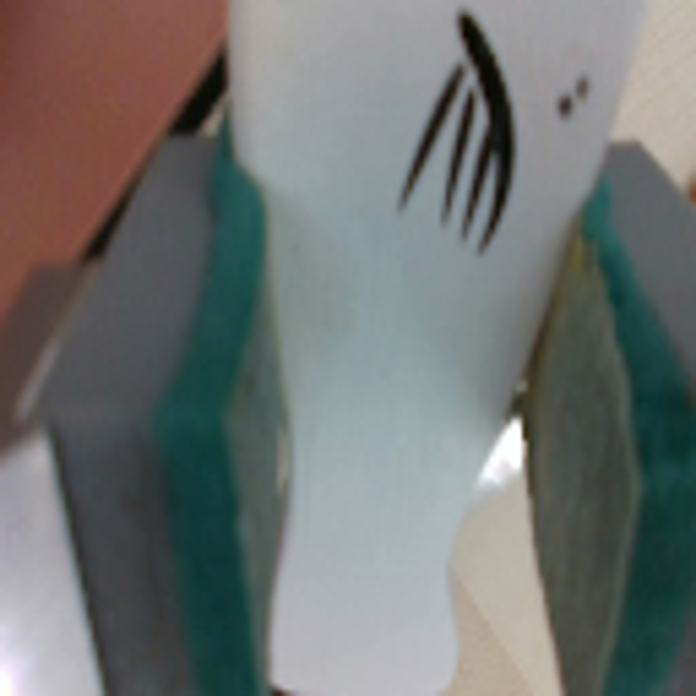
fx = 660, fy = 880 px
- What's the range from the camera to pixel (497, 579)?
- 299 mm.
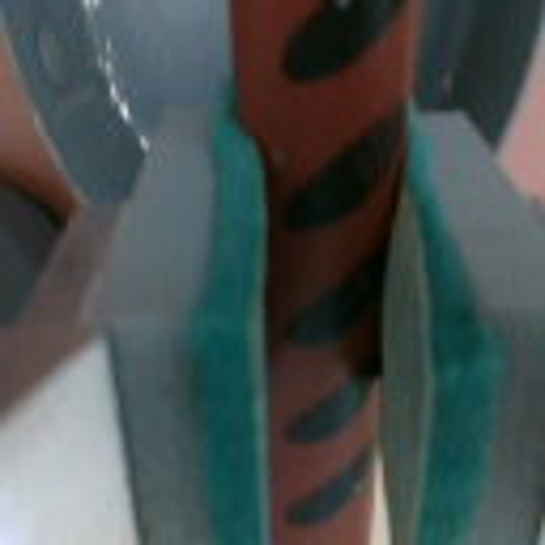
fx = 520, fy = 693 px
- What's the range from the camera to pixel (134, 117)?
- 182 mm.
